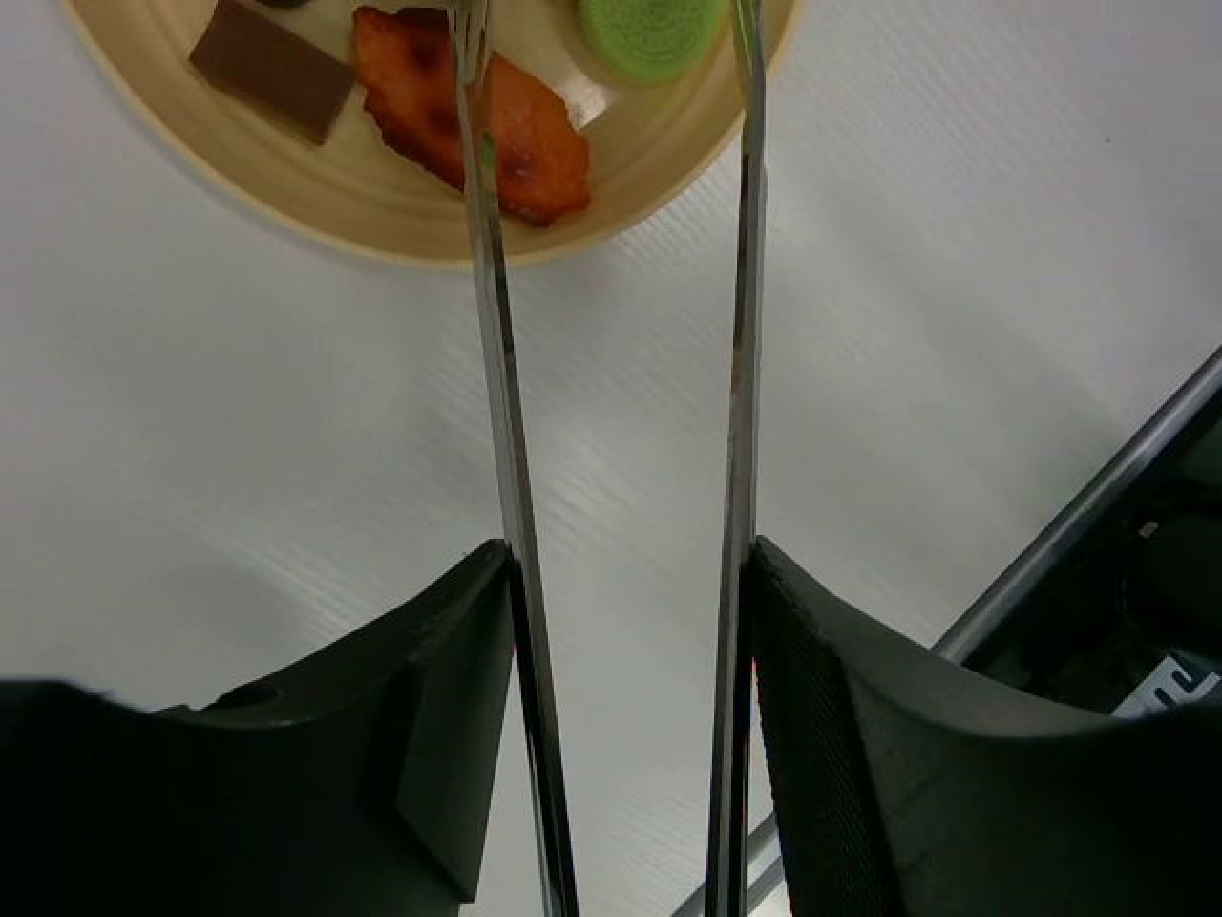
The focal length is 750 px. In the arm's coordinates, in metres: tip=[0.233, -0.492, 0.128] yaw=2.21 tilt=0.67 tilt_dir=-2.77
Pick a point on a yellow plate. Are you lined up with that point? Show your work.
Yellow plate: pixel (350, 191)
Where the gripper would land, going straight down: (564, 445)
Error right in the image ≈ -0.063 m
Error up in the image ≈ 0.080 m
Image right, in the arm's axes = (cos(yaw), sin(yaw)) = (cos(2.21), sin(2.21)) = (-0.597, 0.803)
Image up, in the arm's axes = (-sin(yaw), cos(yaw)) = (-0.803, -0.597)
Move = error right * image right + error up * image up = -0.063 * (-0.597, 0.803) + 0.080 * (-0.803, -0.597) = (-0.027, -0.098) m
Goal = tip + move = (0.233, -0.492) + (-0.027, -0.098) = (0.206, -0.590) m
Length of the move = sqrt((-0.027)^2 + (-0.098)^2) = 0.102 m
Lined up (within 0.02 m)? 0.102 >= 0.02, so no
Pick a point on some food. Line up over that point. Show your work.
Food: pixel (252, 58)
Where the gripper would land, going straight down: (564, 445)
Error right in the image ≈ -0.082 m
Error up in the image ≈ 0.112 m
Image right, in the arm's axes = (cos(yaw), sin(yaw)) = (cos(2.21), sin(2.21)) = (-0.597, 0.803)
Image up, in the arm's axes = (-sin(yaw), cos(yaw)) = (-0.803, -0.597)
Move = error right * image right + error up * image up = -0.082 * (-0.597, 0.803) + 0.112 * (-0.803, -0.597) = (-0.041, -0.133) m
Goal = tip + move = (0.233, -0.492) + (-0.041, -0.133) = (0.192, -0.625) m
Length of the move = sqrt((-0.041)^2 + (-0.133)^2) = 0.139 m
Lined up before moving (within 0.02 m)? 0.139 >= 0.02, so no
